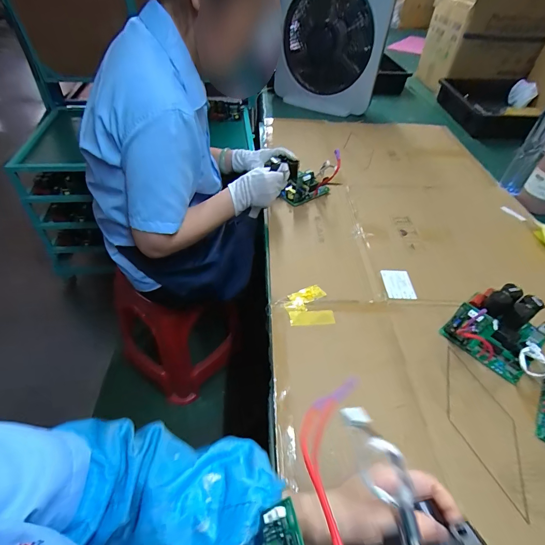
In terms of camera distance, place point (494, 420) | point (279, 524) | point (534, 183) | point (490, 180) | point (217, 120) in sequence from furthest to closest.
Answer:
point (217, 120)
point (490, 180)
point (534, 183)
point (494, 420)
point (279, 524)

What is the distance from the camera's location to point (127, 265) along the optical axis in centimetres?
76.3

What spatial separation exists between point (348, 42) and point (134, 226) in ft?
3.395

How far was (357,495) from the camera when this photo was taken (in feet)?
0.888

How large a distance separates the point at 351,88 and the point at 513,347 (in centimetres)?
105.7

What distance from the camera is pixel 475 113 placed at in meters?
1.217

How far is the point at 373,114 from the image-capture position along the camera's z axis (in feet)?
4.236

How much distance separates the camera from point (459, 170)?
995mm

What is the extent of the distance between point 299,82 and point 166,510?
1565 millimetres

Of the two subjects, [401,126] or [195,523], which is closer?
[195,523]

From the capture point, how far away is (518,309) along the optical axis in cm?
56.0

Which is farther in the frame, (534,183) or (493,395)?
(534,183)

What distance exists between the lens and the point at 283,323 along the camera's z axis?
0.560 meters

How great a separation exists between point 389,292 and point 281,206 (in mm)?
316

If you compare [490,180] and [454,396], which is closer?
[454,396]

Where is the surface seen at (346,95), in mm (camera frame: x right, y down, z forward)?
(262, -640, 1283)

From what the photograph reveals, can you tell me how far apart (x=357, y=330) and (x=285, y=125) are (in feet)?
2.866

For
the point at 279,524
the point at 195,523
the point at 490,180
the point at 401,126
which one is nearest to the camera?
the point at 279,524

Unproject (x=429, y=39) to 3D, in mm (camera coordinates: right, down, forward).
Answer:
(680, -1021, 1589)

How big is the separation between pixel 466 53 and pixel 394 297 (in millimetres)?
1312

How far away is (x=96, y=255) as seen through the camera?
1.404 metres

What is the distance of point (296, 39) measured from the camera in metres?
1.426

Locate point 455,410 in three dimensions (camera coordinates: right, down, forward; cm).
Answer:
(25.0, 19.2, 48.3)
